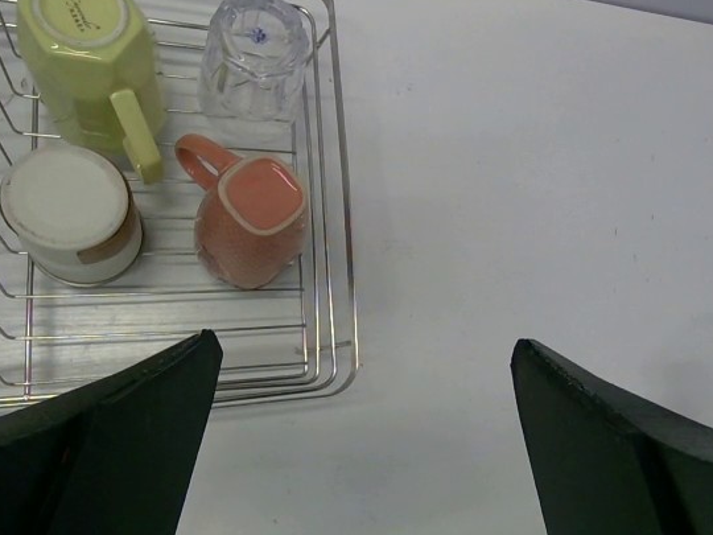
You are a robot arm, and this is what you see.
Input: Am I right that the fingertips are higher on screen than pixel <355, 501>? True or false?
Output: True.
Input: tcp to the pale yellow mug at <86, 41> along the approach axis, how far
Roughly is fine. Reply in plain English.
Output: Around 21 centimeters forward.
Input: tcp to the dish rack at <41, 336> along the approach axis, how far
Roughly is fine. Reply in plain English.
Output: Around 13 centimeters forward.
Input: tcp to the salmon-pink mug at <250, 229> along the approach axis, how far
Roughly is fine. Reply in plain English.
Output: Around 14 centimeters forward.
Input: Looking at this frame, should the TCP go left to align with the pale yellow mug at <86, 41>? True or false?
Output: true
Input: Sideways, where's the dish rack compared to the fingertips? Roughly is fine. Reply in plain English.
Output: Looks like 25 centimeters left.
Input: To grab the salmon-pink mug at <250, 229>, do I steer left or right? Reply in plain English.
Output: Left, no doubt.
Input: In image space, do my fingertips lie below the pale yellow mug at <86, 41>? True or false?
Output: True.
